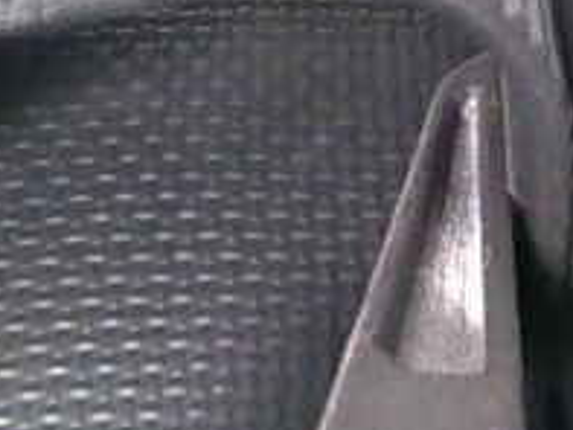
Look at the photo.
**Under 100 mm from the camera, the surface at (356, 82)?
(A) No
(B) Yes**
A

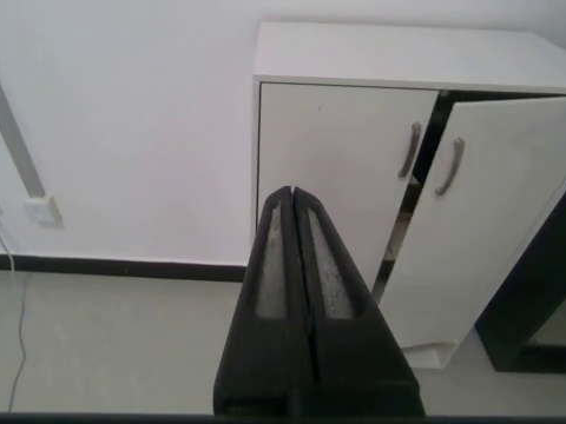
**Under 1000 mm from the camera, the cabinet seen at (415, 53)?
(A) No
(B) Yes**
B

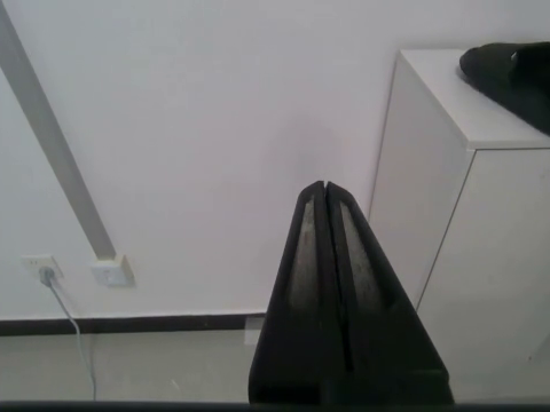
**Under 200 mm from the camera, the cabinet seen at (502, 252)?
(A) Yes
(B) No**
B

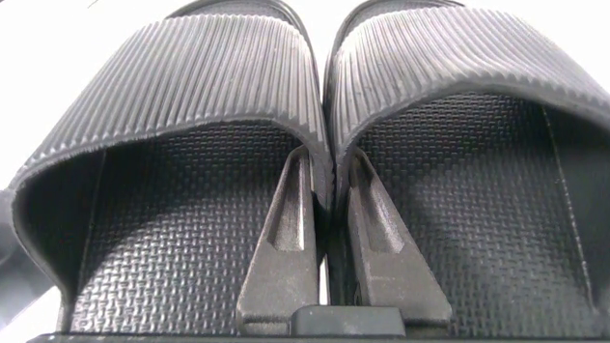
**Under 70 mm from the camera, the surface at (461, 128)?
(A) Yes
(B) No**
B

